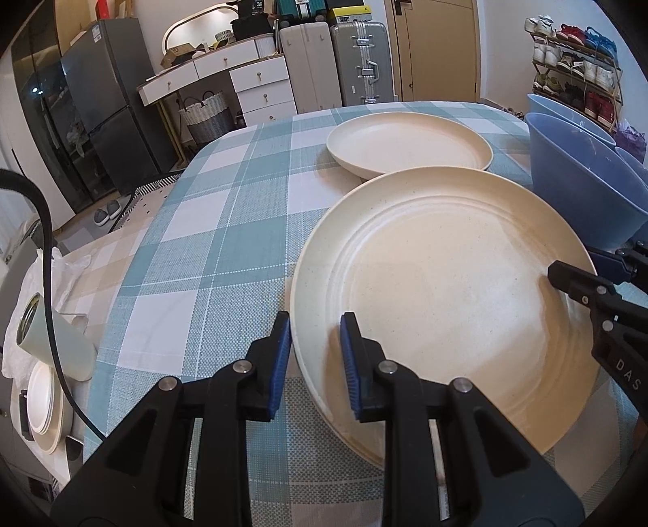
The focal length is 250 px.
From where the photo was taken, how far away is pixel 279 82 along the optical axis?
125.3 centimetres

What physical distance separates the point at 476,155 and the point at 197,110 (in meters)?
1.623

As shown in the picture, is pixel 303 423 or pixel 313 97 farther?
pixel 313 97

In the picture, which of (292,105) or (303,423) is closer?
(303,423)

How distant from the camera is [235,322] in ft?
0.517

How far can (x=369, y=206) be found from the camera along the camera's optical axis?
0.172 m

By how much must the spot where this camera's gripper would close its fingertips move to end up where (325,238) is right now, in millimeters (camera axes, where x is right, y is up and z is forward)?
(5, 45, 25)

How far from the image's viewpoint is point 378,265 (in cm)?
15.7

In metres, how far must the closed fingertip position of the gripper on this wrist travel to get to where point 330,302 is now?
0.014

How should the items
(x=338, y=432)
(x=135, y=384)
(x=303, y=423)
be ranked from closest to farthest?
1. (x=338, y=432)
2. (x=303, y=423)
3. (x=135, y=384)

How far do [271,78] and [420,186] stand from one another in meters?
1.499

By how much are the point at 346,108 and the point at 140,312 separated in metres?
0.480

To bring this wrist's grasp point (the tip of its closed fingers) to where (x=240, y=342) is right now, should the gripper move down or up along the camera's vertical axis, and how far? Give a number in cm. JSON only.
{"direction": "down", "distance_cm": 2.2}

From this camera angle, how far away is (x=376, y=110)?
41.4cm

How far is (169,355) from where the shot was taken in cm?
14.5

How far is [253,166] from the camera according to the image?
0.322m

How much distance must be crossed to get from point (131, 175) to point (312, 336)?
2.065 metres

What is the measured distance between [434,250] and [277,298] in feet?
0.369

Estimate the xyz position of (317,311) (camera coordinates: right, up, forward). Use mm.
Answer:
(0, -31, 131)

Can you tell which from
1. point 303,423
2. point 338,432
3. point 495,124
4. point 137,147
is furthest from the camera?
point 137,147

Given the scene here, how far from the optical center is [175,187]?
0.334m

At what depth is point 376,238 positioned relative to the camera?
0.168m

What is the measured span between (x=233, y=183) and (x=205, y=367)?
0.230 m

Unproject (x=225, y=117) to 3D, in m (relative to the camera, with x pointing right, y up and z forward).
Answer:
(-0.633, 0.933, 1.445)

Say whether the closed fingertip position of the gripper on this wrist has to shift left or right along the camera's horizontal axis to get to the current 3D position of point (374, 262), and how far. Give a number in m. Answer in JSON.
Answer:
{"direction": "right", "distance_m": 0.037}

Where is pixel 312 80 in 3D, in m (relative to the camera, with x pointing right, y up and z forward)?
(-0.031, 1.061, 1.264)

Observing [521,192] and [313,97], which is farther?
[313,97]
